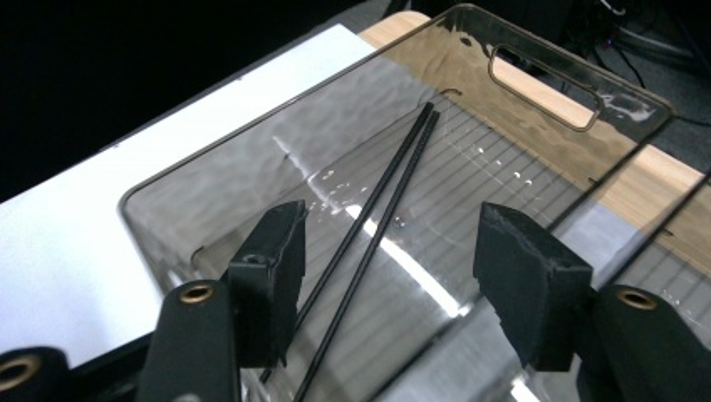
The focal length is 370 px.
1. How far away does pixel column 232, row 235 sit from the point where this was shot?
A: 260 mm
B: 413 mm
A
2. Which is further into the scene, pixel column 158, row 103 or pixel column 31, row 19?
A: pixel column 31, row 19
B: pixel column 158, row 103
B
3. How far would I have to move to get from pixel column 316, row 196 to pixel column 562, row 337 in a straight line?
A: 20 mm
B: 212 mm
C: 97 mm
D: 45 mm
B
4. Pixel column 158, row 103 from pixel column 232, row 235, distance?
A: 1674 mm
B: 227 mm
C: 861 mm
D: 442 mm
B
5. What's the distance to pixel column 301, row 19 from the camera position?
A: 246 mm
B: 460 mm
B
